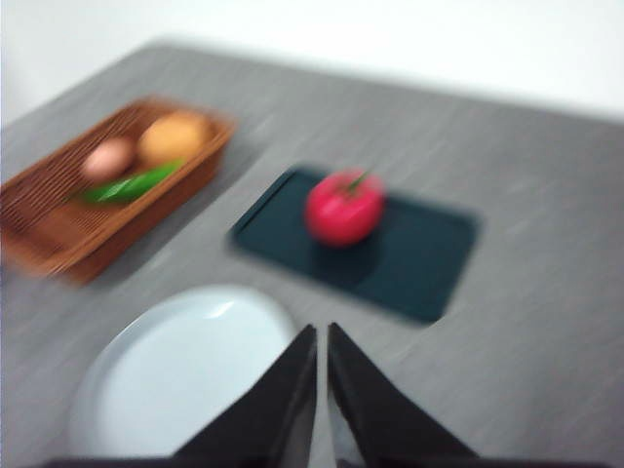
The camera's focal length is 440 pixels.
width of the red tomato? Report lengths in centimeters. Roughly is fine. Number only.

8

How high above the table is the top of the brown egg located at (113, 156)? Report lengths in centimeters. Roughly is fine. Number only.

6

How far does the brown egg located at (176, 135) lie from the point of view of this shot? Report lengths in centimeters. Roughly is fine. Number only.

58

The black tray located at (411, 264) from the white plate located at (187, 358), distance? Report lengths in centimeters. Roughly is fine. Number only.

25

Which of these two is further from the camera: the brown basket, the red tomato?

brown basket

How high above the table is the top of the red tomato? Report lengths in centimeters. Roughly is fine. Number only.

7

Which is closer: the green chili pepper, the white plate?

white plate

